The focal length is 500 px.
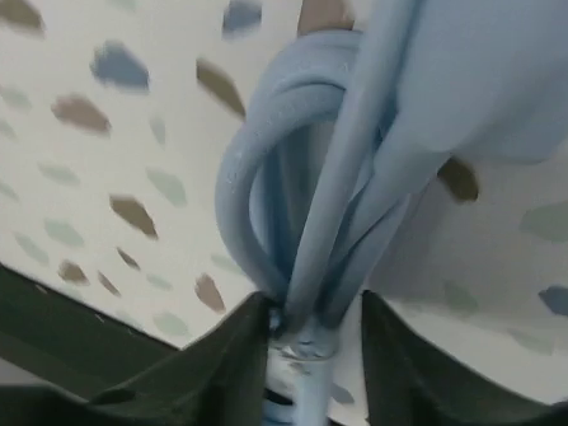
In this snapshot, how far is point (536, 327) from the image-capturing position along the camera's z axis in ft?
0.439

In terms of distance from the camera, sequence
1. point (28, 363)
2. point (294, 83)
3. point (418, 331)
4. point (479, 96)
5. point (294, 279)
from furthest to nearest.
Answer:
point (28, 363)
point (418, 331)
point (294, 279)
point (294, 83)
point (479, 96)

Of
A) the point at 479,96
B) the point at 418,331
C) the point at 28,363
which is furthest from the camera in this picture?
the point at 28,363

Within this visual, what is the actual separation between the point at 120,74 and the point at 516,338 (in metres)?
0.134

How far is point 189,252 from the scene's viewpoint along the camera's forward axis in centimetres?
17.9

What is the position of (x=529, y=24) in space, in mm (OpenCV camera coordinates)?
(41, -31, 81)

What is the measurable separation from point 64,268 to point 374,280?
147mm

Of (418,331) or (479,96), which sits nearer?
(479,96)

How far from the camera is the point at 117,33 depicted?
0.424 ft

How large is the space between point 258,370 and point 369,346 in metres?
0.024

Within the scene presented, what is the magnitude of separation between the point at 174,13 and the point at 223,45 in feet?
0.043

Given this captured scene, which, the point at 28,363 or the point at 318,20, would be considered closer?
the point at 318,20

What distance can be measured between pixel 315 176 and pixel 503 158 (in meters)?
0.046

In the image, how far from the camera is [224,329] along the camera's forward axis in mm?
109

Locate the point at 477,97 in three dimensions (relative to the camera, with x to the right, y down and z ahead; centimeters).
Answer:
(3.6, -2.1, 9.1)

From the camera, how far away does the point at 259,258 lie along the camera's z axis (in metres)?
0.134

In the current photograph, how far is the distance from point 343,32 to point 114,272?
147 millimetres

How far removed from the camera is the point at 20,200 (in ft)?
0.664

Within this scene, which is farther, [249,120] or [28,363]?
[28,363]

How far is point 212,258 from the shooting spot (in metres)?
0.176

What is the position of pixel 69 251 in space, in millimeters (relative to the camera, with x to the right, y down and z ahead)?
(-89, 16, 214)

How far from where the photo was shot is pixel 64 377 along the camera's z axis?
309mm

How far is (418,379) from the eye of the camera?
7.9cm
